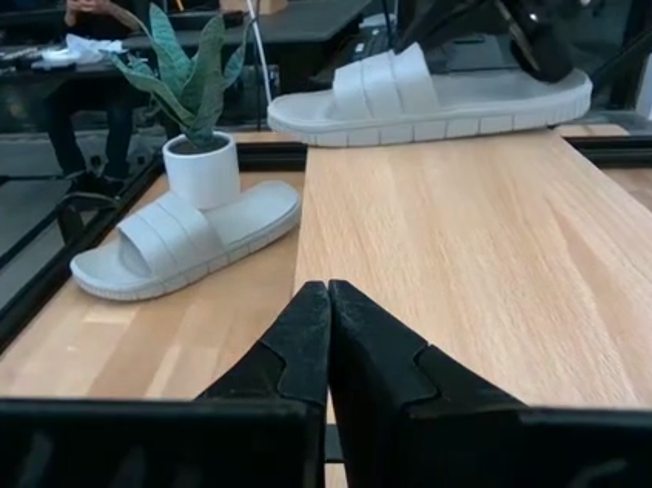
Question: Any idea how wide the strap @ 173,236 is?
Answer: 7 centimeters

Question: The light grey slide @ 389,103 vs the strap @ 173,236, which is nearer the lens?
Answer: The light grey slide

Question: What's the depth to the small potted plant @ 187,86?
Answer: 59 centimeters

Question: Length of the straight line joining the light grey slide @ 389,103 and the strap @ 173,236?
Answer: 24 centimeters

